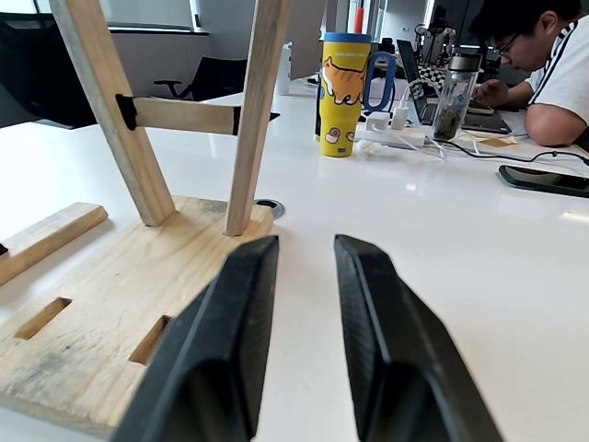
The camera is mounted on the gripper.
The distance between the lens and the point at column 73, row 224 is 30.7 cm.
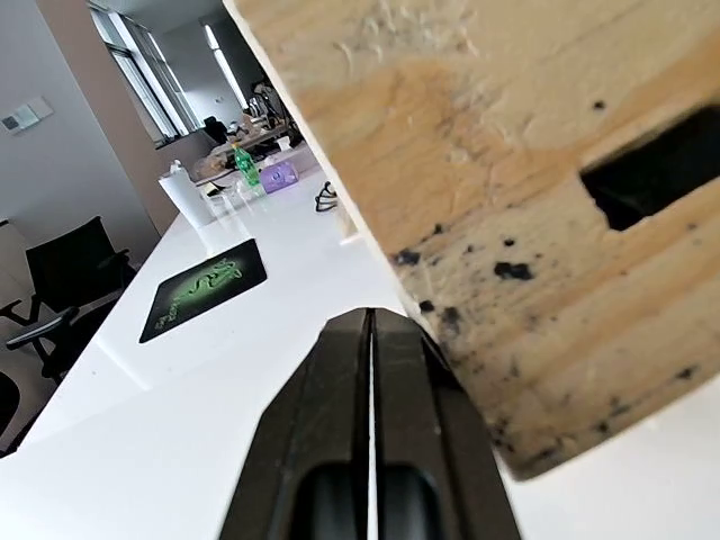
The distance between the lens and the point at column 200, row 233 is 101.7 cm.
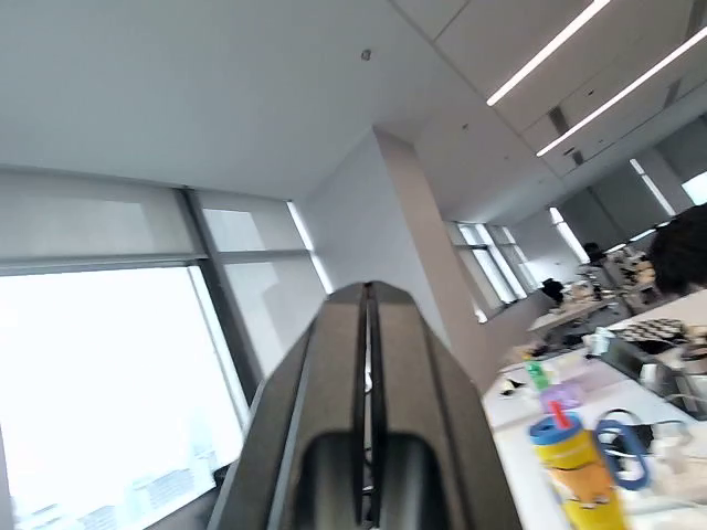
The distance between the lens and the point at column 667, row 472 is 53.2 cm.
